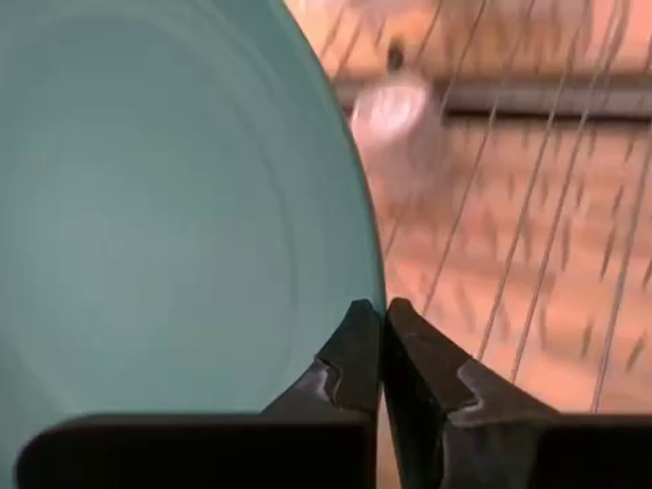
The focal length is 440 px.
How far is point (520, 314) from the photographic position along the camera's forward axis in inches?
17.52

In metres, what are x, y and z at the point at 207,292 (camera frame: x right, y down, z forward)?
(-0.039, 0.016, 0.148)

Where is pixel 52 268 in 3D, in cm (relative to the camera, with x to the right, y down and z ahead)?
(-10.0, 0.9, 16.6)

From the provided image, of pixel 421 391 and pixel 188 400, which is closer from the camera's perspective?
pixel 421 391

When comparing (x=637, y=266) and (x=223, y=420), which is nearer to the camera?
(x=223, y=420)

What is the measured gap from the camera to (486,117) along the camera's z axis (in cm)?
56.8

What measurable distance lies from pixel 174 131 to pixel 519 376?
1.319 ft

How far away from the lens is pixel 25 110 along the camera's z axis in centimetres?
15.2

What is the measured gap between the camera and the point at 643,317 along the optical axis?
1.299ft

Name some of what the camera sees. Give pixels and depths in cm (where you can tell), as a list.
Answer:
- teal plate (125, 216): 15.2 cm
- small clear glass (390, 110)

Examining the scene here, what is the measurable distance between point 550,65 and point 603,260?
278 mm

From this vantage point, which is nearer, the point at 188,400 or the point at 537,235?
the point at 188,400

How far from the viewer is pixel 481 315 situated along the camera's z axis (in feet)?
1.517

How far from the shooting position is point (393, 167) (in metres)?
0.487

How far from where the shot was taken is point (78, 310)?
0.167 metres

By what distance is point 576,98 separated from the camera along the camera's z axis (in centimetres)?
52.2

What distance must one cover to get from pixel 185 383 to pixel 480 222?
1.404 ft

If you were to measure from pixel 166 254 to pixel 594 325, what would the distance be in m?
0.411
